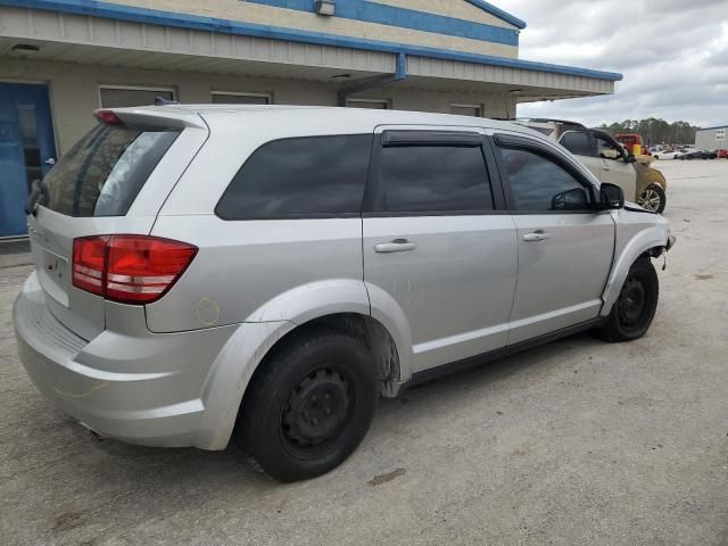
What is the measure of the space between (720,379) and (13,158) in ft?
31.6

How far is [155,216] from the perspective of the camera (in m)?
2.21

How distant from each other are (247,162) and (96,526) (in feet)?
5.52

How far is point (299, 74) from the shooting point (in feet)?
34.9

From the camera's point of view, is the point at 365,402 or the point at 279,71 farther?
the point at 279,71

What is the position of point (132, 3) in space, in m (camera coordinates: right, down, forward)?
(-4.08, -4.74, 9.87)

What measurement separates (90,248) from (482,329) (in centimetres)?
218

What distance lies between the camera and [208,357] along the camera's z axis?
230cm

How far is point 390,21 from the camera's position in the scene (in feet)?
47.2

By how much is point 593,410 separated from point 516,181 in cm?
149

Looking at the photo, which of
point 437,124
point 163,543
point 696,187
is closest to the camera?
point 163,543

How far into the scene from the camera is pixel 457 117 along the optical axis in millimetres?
3393

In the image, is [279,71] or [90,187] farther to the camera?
[279,71]

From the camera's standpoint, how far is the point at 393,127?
9.83 ft

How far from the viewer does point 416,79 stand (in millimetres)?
11711

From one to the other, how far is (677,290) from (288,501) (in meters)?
5.41

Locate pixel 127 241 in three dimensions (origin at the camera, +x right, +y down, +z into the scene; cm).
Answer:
(-91, -12, 216)

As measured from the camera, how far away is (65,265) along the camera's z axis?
7.98 ft

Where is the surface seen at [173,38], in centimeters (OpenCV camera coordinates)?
(-273, -336, 802)

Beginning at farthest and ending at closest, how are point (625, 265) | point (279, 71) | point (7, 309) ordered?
1. point (279, 71)
2. point (7, 309)
3. point (625, 265)

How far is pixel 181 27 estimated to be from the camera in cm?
803

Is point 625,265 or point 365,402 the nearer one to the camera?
point 365,402

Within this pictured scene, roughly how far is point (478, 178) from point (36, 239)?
2.40m
